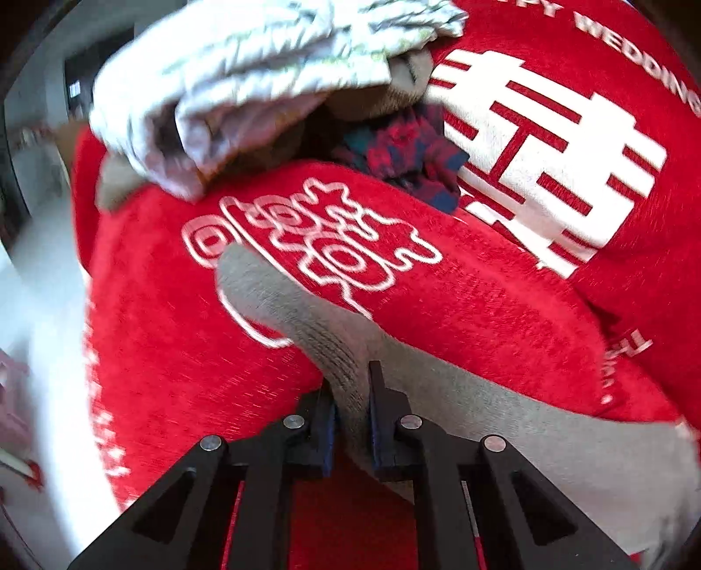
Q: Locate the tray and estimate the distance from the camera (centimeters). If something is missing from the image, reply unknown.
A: unknown
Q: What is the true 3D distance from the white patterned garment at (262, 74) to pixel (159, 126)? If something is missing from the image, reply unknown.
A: 9.8 centimetres
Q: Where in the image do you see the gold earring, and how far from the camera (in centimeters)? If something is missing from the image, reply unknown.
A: unknown
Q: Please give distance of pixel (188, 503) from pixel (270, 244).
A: 19.1 centimetres
